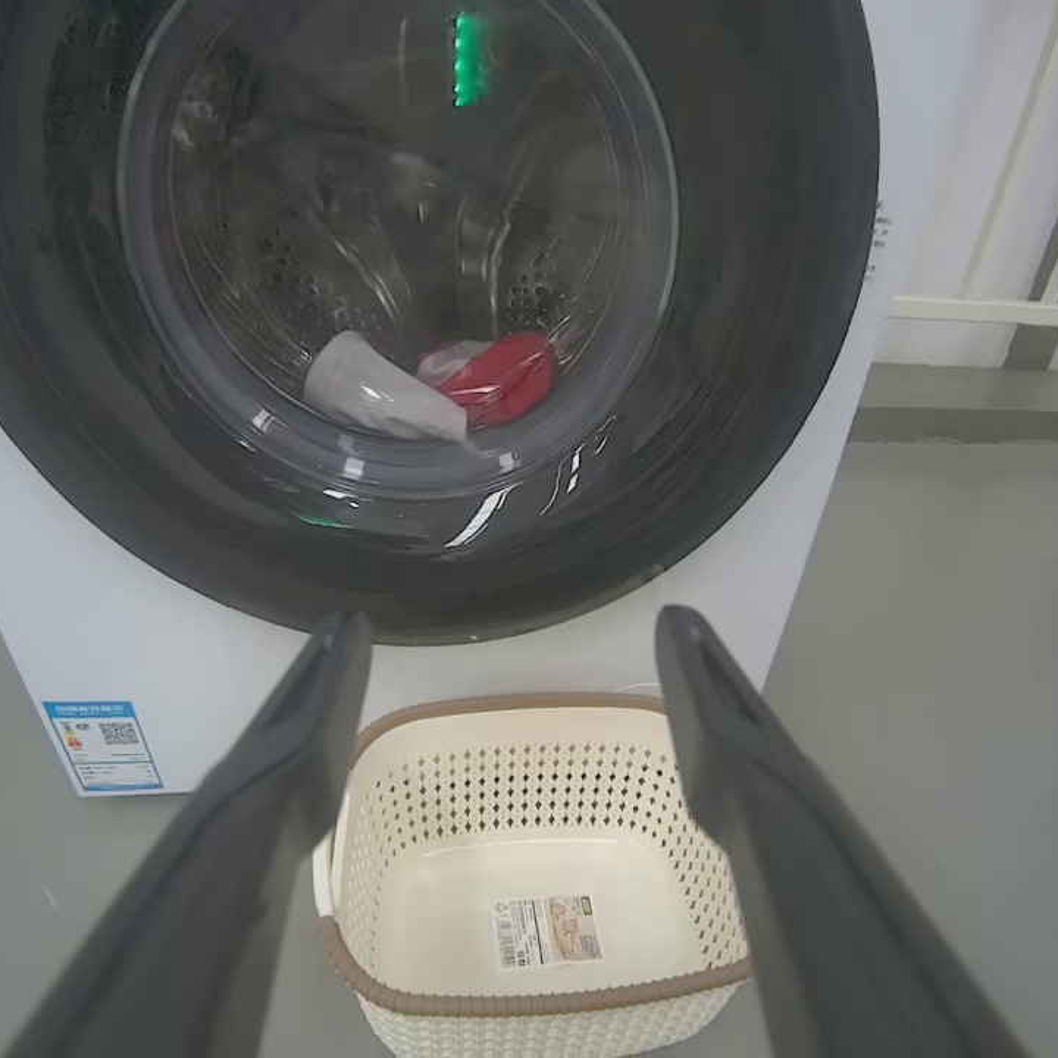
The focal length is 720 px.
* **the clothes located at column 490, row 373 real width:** 9 cm.
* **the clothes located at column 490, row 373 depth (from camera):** 52 cm.
